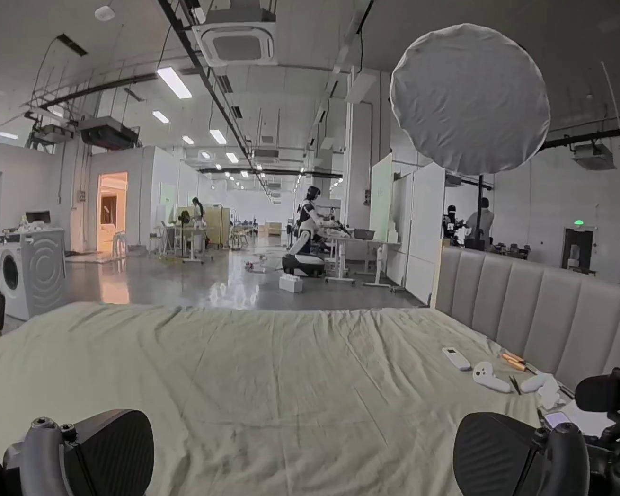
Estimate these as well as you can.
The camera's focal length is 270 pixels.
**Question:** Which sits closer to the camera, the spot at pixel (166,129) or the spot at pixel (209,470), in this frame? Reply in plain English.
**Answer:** Of the spot at pixel (166,129) and the spot at pixel (209,470), the camera is closer to the spot at pixel (209,470).

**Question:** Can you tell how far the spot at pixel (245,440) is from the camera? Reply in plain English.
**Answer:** The spot at pixel (245,440) sits 40.2 centimeters from the camera.

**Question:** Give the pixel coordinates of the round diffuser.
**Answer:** (469,100)

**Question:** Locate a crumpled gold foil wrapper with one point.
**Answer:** This image doesn't seem to have a crumpled gold foil wrapper in it.

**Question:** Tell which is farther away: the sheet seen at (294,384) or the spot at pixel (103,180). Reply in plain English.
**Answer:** When the sheet seen at (294,384) and the spot at pixel (103,180) are compared by camera distance, the farther is the spot at pixel (103,180).

